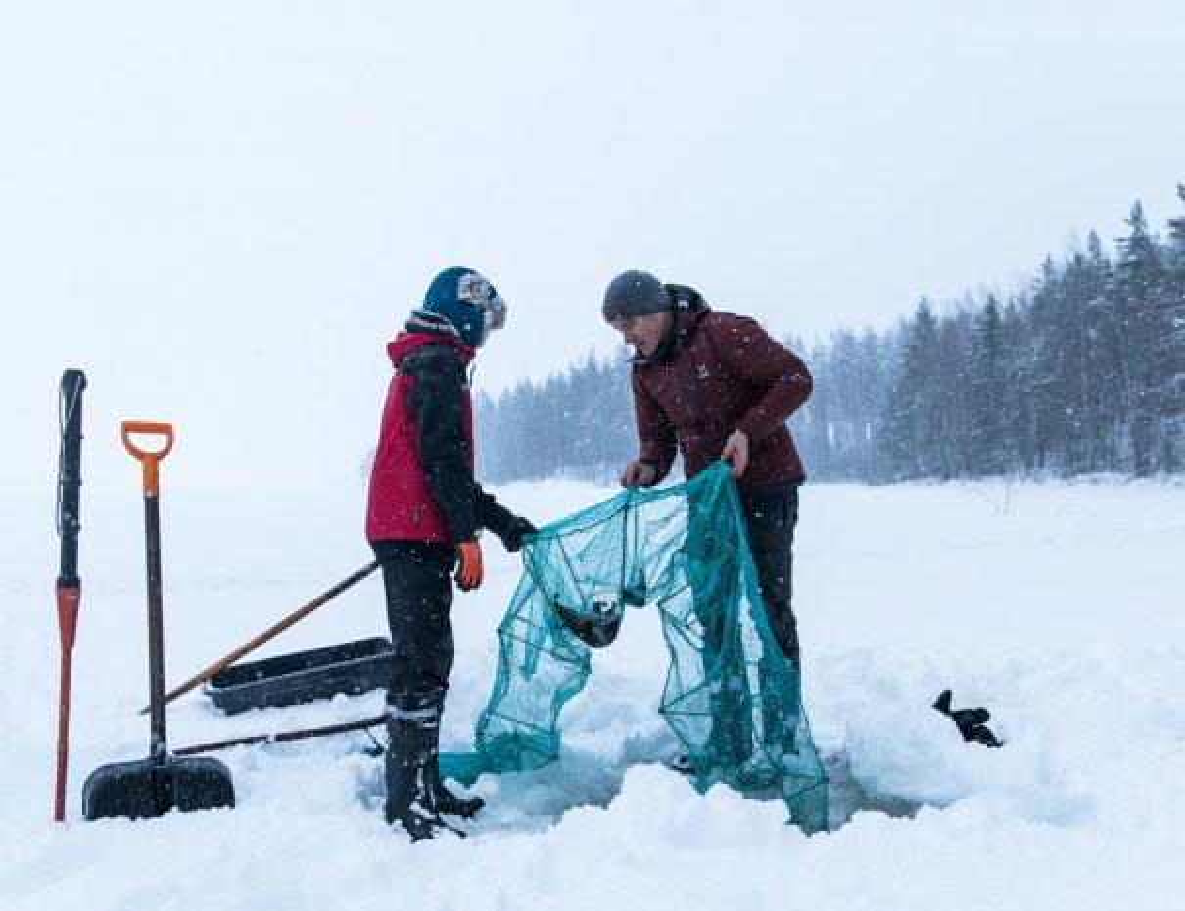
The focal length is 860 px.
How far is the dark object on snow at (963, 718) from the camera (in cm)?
366.2
